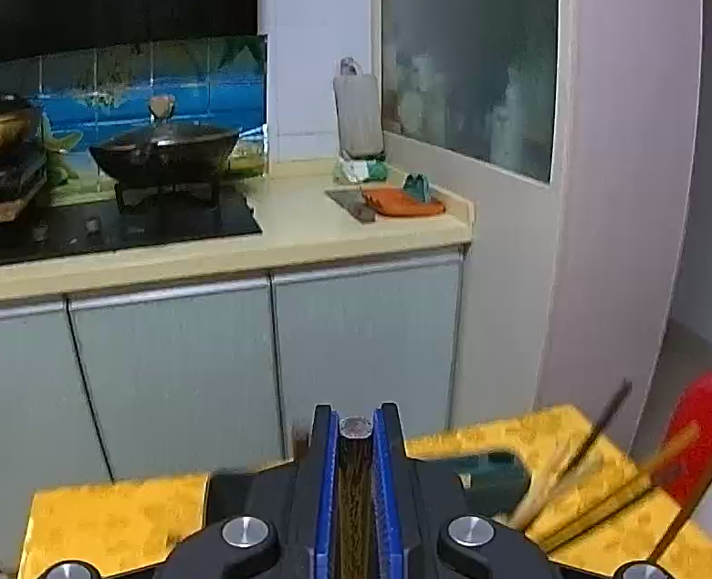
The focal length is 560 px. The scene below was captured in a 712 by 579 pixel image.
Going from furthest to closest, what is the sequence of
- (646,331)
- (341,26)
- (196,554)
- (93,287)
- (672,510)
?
(341,26), (646,331), (93,287), (672,510), (196,554)

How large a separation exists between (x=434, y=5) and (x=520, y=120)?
0.412m

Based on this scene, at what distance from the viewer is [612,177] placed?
813 mm

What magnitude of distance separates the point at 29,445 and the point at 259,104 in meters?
0.992

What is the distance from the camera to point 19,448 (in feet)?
3.077

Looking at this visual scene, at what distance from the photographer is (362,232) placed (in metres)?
1.039

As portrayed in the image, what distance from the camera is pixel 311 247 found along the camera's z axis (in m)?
0.987

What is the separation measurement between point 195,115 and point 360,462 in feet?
4.602

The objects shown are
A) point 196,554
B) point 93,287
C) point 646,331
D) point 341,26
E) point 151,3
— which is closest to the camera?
point 196,554

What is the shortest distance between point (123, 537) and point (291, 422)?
0.645 meters

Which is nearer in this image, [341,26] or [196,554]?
[196,554]

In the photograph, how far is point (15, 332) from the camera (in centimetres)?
85.8

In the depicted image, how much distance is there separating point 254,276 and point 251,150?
0.586 meters

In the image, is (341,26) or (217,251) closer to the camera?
(217,251)

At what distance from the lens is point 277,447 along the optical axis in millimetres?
1129

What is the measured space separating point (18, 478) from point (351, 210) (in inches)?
35.33

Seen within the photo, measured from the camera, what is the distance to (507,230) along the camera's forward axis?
0.960 metres

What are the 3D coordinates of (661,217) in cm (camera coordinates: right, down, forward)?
(53.7, -12.5, 88.3)

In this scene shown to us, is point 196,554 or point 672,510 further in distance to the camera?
point 672,510

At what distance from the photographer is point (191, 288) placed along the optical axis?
94.3 cm

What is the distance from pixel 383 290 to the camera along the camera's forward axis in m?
1.070

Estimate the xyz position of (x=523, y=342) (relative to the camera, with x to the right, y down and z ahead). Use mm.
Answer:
(292, 93, 950)

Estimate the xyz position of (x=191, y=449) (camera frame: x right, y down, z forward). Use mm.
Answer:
(-328, 320, 1062)
